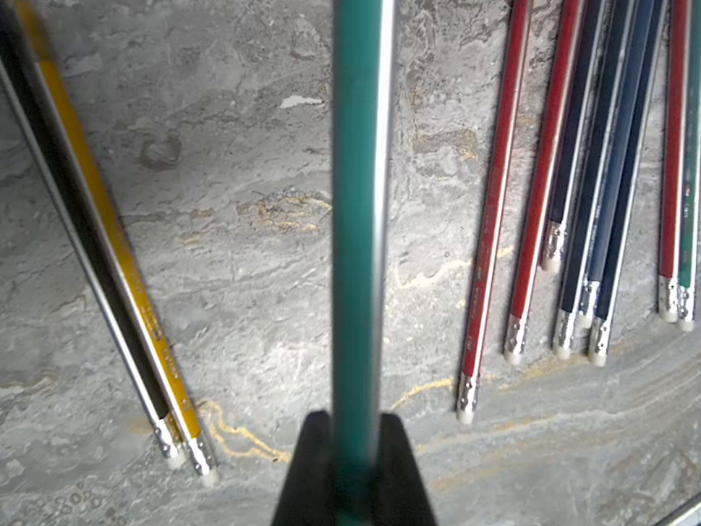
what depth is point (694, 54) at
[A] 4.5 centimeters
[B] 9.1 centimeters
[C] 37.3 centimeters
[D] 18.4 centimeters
D
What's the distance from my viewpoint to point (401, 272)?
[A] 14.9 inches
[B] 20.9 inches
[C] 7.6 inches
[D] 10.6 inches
C
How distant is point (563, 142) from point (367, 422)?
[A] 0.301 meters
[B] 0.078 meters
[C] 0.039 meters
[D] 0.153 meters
D
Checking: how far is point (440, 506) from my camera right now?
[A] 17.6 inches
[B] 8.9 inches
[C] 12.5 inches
B
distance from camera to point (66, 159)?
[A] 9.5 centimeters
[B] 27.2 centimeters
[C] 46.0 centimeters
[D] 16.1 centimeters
D
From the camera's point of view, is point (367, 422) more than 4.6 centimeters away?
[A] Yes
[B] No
A
